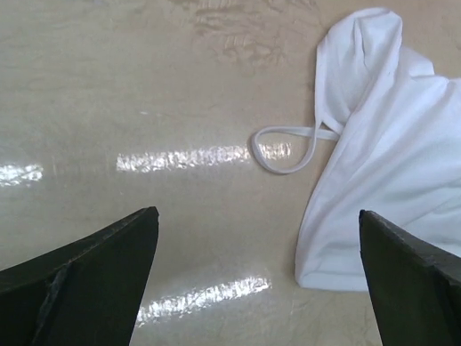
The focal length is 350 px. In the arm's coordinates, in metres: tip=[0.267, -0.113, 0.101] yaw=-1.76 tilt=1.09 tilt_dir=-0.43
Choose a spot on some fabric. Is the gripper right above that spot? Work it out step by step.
Fabric: at (424, 157)
Spot straight below the gripper: (202, 221)
Error right in the picture ≈ 0.182 m
Error up in the picture ≈ 0.056 m
Picture right, in the arm's axes = (cos(yaw), sin(yaw)) = (cos(-1.76), sin(-1.76)) = (-0.188, -0.982)
Picture up, in the arm's axes = (-sin(yaw), cos(yaw)) = (0.982, -0.188)
Move = error right * picture right + error up * picture up = 0.182 * (-0.188, -0.982) + 0.056 * (0.982, -0.188) = (0.021, -0.189) m
Target = tip + move = (0.267, -0.113) + (0.021, -0.189) = (0.288, -0.302) m
Length of the move = sqrt(0.021^2 + (-0.189)^2) = 0.190 m
Lined up (within 0.02 m)? 0.190 >= 0.02, so no
